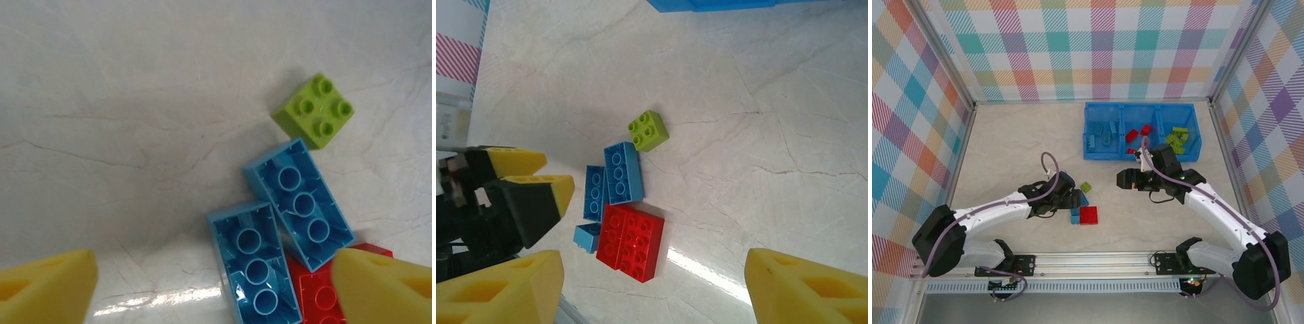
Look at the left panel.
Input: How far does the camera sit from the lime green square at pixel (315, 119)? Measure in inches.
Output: About 5.7 in.
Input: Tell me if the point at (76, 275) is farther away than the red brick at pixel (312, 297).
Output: Nope.
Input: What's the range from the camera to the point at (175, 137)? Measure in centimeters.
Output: About 14.8 cm.
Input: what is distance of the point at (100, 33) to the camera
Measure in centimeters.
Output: About 14.2 cm.
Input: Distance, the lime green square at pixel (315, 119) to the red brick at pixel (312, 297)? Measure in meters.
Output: About 0.095 m.
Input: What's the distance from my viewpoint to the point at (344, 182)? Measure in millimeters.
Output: About 168 mm.
